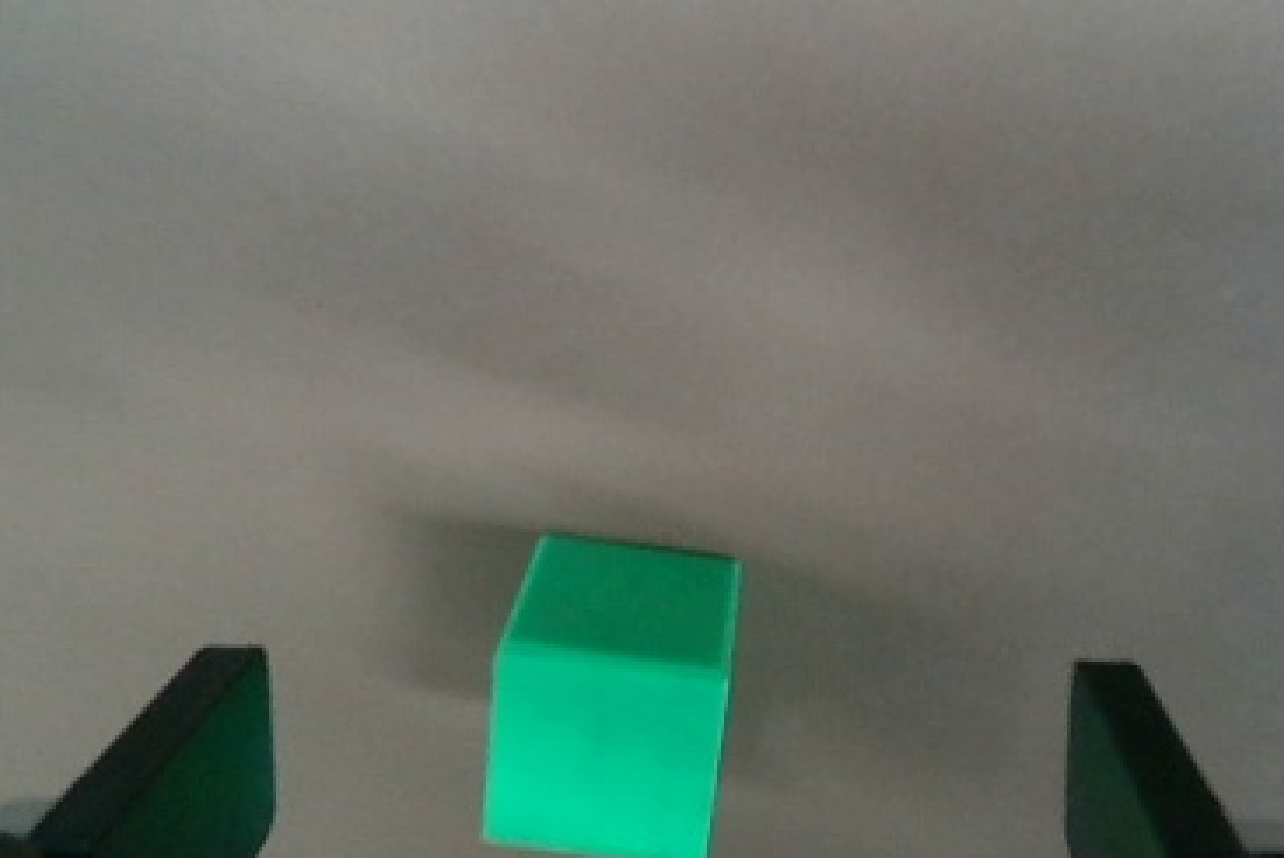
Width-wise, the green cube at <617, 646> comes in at 31 millimetres.
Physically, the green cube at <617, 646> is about 44 millimetres in length.
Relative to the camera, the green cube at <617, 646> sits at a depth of 184 millimetres.
